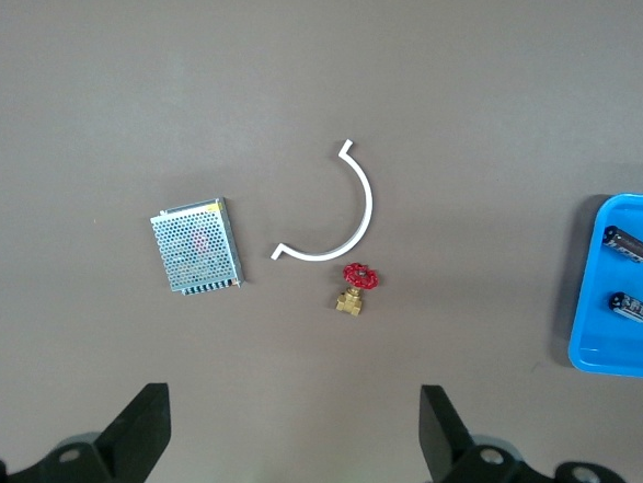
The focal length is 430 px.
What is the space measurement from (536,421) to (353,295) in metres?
0.362

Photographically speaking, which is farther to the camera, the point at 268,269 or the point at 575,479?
the point at 268,269

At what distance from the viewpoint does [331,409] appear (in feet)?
2.195

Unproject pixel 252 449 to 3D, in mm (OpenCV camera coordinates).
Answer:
(-113, 341, 686)

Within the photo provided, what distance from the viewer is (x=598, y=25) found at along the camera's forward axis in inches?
22.12

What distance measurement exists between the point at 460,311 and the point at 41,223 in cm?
64.2

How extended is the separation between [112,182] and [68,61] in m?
0.173

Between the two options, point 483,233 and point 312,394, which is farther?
point 312,394

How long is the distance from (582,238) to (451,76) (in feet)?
0.983

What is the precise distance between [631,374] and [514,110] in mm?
419

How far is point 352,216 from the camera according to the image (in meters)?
0.615

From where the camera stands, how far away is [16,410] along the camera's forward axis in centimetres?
68.4

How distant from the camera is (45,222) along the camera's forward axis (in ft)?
2.065

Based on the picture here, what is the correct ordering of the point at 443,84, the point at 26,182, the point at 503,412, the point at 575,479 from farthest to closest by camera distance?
the point at 503,412, the point at 26,182, the point at 443,84, the point at 575,479

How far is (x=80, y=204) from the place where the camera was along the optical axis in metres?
0.623

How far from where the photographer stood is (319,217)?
61.7cm

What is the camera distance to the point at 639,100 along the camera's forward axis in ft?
1.892

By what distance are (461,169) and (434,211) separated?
0.070 m

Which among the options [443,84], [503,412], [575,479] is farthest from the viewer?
[503,412]

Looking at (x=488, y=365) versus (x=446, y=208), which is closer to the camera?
(x=446, y=208)

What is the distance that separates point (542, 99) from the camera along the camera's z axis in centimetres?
58.0

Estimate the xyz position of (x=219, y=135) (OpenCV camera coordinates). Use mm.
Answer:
(-144, -150, 601)

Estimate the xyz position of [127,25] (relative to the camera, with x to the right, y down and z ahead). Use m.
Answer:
(-0.264, -0.294, 0.578)
